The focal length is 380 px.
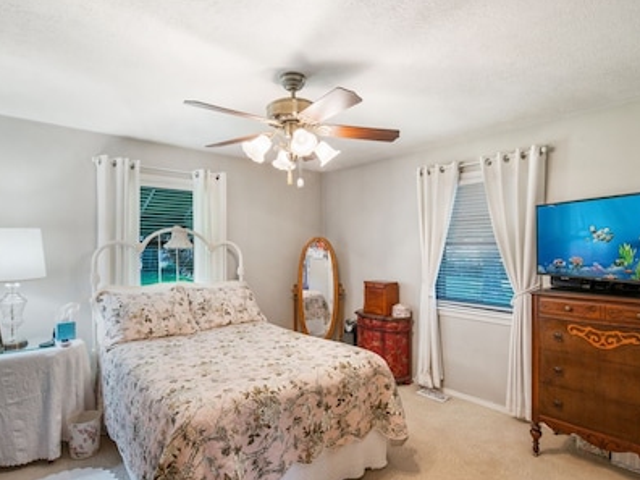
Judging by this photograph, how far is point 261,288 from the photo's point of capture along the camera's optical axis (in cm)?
446

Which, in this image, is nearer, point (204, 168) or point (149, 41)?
point (149, 41)

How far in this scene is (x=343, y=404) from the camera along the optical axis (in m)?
2.22

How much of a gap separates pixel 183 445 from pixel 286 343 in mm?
1215

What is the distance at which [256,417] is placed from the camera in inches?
72.4

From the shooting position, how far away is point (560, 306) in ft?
7.99

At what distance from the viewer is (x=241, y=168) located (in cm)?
428

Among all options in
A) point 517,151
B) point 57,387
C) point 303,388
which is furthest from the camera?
point 517,151

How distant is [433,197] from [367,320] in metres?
1.48

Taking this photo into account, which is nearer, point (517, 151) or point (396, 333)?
point (517, 151)

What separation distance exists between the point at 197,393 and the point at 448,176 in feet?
9.59

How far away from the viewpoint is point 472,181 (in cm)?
357

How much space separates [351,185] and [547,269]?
2464 millimetres

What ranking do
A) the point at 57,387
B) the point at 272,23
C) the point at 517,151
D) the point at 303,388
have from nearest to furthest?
1. the point at 272,23
2. the point at 303,388
3. the point at 57,387
4. the point at 517,151

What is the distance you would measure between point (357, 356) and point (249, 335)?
3.24ft

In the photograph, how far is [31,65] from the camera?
2149 millimetres

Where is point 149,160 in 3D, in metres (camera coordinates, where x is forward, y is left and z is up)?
(3.65, 1.63, 0.75)

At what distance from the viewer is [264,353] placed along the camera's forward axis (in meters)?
2.54

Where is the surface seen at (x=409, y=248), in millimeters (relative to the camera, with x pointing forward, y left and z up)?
(4068, -972, -92)

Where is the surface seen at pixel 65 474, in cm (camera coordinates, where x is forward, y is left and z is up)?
(242, 163, -150)

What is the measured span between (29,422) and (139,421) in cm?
118

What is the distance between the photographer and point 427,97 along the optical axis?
2.59m

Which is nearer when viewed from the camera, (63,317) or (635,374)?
(635,374)
